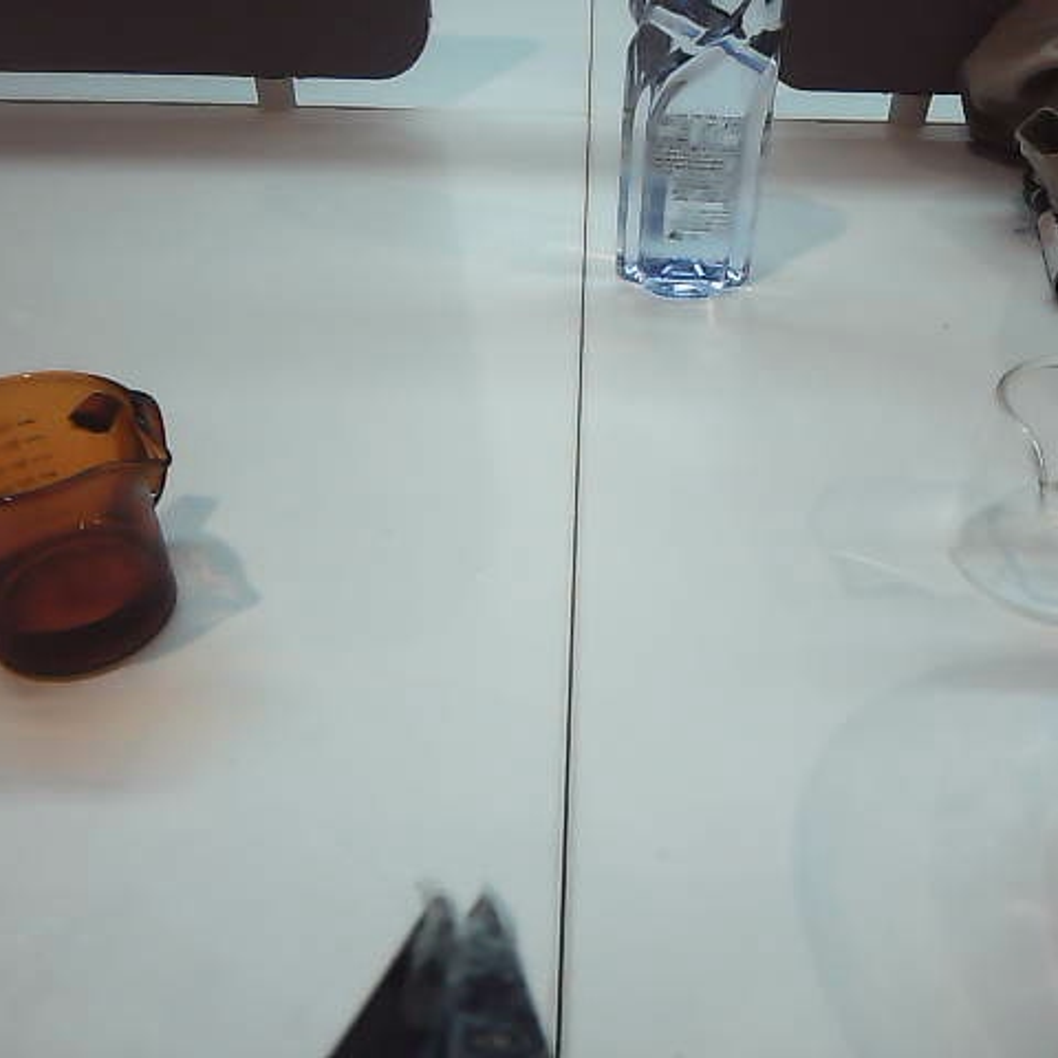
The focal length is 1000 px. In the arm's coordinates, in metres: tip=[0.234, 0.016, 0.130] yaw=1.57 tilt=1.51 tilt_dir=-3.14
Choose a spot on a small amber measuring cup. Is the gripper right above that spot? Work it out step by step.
Small amber measuring cup: pixel (34, 534)
Where the gripper would land: below the picture
Error right in the picture ≈ -0.117 m
Error up in the picture ≈ 0.131 m
Picture right, in the arm's axes = (cos(yaw), sin(yaw)) = (cos(1.57), sin(1.57)) = (0.001, 1.000)
Picture up, in the arm's axes = (-sin(yaw), cos(yaw)) = (-1.000, 0.001)
Move = error right × picture right + error up × picture up = -0.117 × (0.001, 1.000) + 0.131 × (-1.000, 0.001) = (-0.131, -0.117) m
New position = tip + move = (0.234, 0.016) + (-0.131, -0.117) = (0.103, -0.101) m
Distance to move = √((-0.131)² + (-0.117)²) = 0.176 m
Lined up (within 0.02 m)? 0.176 ≥ 0.02, so no
